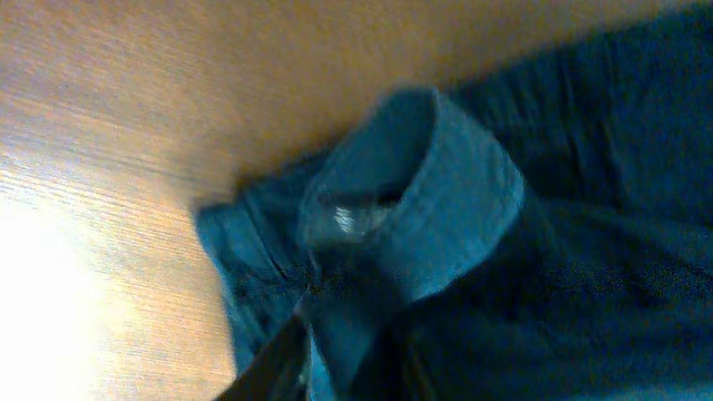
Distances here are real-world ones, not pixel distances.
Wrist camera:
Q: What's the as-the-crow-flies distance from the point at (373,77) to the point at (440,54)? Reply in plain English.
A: The segment joining the point at (373,77) and the point at (440,54) has a length of 3.9 cm.
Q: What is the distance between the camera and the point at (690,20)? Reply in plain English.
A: The distance from the camera to the point at (690,20) is 21.0 cm.
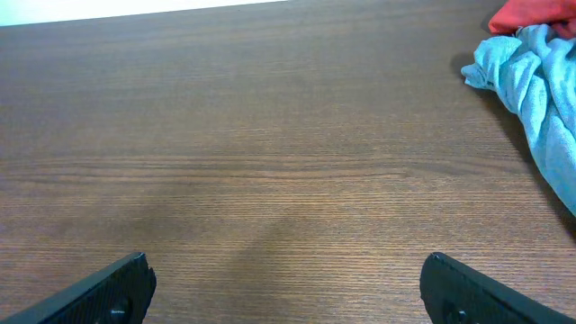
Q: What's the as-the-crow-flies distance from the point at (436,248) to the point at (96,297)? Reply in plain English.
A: The segment joining the point at (436,248) and the point at (96,297) has a length of 21.8 cm.
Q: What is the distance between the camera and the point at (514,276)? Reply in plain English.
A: The distance from the camera to the point at (514,276) is 19.8 cm.
